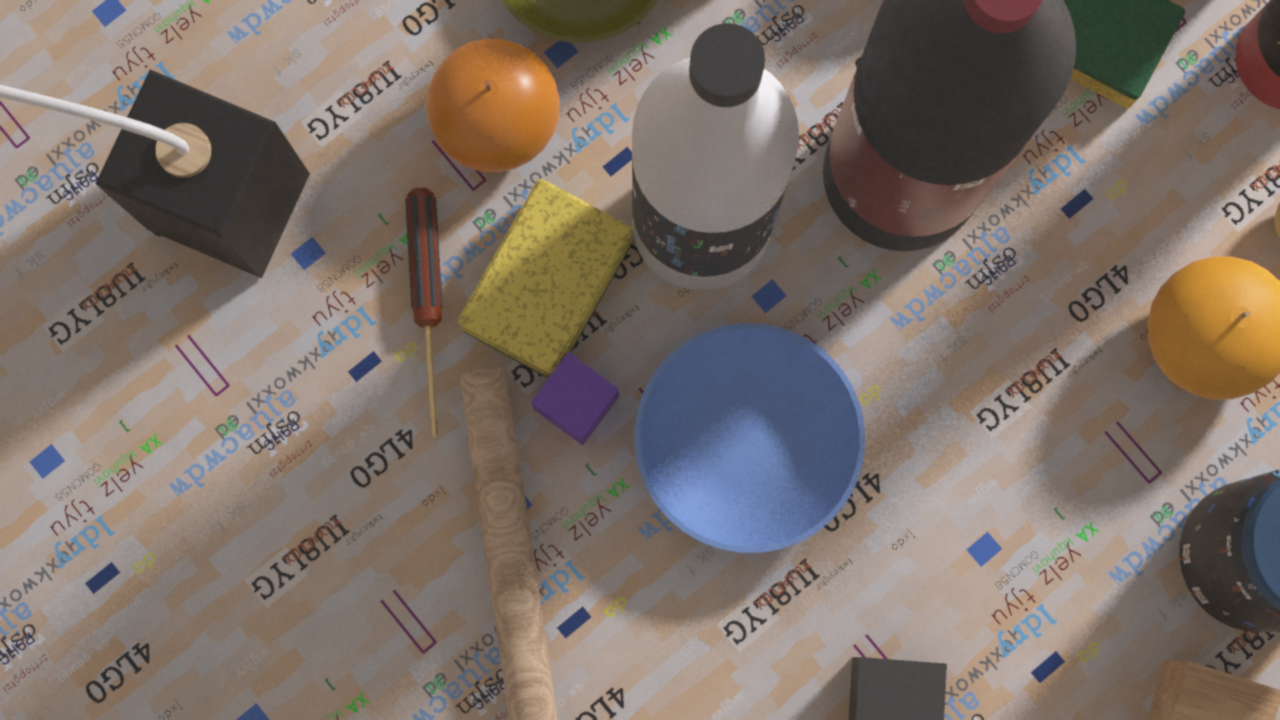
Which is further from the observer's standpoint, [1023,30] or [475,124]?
[475,124]

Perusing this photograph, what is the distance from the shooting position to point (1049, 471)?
1075 mm

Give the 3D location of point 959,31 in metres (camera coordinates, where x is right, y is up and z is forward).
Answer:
(0.130, 0.134, 0.818)

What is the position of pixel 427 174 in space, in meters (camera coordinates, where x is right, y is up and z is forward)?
(-0.116, 0.102, 1.097)

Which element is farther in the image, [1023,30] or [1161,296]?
[1161,296]

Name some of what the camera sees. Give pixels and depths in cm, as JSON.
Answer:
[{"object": "sponge", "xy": [1121, 44], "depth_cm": 108.5}, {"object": "block", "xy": [575, 398], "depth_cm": 104.6}]

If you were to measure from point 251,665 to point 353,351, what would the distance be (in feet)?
0.574

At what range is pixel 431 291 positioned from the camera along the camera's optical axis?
107.2 cm

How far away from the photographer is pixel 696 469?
1070 millimetres

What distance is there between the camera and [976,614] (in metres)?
1.063

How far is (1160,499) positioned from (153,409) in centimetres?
54.2

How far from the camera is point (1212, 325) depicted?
3.341 ft

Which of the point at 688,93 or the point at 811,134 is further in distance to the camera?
the point at 811,134

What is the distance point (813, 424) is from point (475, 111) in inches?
9.60

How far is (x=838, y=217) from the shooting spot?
109.3 cm

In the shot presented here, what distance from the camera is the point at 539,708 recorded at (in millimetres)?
1031

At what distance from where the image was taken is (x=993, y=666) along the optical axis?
1059 mm

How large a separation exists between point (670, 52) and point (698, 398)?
0.637 feet
